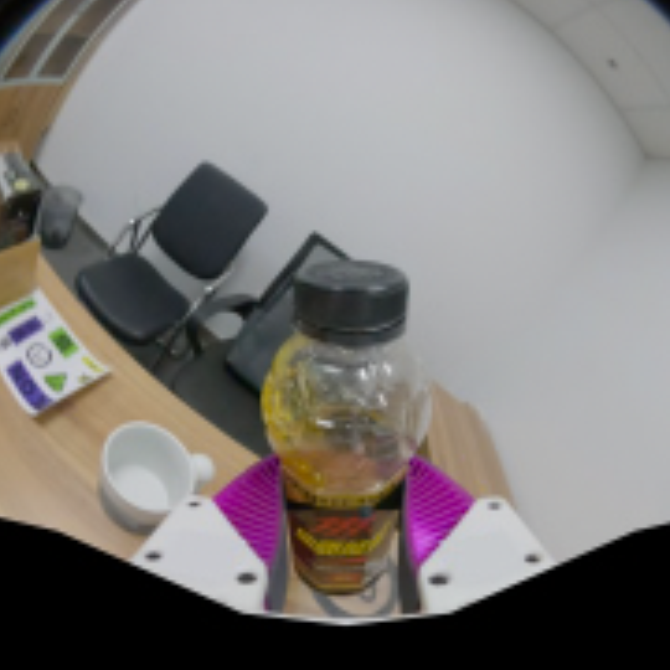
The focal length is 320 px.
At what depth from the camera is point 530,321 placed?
4.689 feet

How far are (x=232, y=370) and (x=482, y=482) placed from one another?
842mm

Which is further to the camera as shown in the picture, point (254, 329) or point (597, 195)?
point (597, 195)

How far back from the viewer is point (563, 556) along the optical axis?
0.568 meters

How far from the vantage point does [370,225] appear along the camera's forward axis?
1348 millimetres

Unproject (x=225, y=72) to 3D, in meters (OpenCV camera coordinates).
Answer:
(-0.548, -1.255, 1.097)

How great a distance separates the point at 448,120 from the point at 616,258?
994mm

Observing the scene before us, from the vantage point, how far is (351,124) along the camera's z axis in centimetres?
118.2

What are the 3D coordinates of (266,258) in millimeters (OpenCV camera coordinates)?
(-320, -351, 1452)

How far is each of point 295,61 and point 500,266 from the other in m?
1.361

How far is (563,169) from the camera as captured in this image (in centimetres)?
111.1

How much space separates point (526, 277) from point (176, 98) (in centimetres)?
197.2

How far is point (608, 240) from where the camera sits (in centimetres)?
111.5

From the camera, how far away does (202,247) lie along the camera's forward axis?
44.94 inches

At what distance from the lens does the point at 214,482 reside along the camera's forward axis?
0.350m

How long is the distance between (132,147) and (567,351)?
2.339 metres

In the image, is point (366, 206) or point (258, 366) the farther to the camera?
point (366, 206)

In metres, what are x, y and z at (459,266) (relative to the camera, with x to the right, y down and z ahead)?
(0.561, -0.311, 1.373)

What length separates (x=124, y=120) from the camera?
1194 millimetres

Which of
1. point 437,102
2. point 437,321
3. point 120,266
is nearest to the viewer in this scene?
point 120,266

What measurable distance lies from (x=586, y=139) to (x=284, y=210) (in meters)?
1.588

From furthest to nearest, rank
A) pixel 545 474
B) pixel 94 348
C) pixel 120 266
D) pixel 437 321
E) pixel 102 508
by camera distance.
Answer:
pixel 437 321 → pixel 120 266 → pixel 545 474 → pixel 94 348 → pixel 102 508

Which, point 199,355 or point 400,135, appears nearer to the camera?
point 199,355
